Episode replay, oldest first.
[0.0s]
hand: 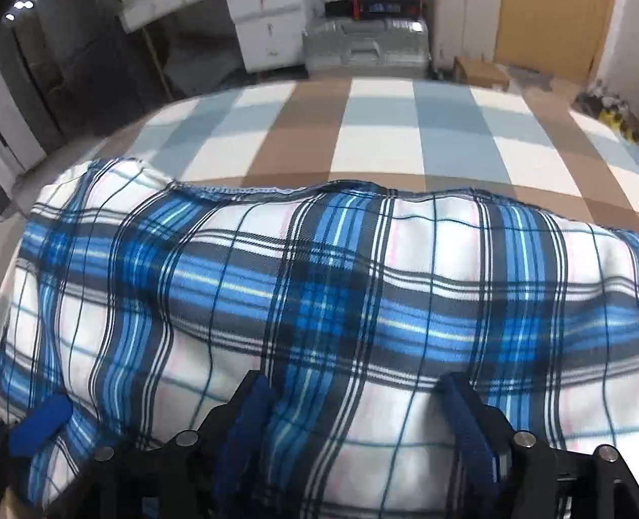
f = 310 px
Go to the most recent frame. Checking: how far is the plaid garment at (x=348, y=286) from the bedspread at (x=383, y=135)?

16.1 centimetres

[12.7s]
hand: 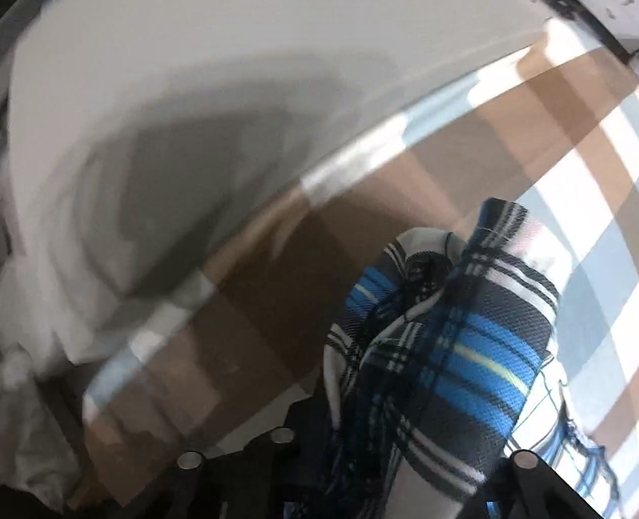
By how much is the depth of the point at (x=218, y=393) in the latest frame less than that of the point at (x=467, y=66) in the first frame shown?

71.4 centimetres

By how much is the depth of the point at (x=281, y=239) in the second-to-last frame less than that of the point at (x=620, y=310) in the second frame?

4.9 centimetres

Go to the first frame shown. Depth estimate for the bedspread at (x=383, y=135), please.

22.7 centimetres

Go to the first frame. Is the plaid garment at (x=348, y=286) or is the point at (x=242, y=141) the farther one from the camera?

the point at (x=242, y=141)

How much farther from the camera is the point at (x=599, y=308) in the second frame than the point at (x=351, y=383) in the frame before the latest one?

7.3 centimetres

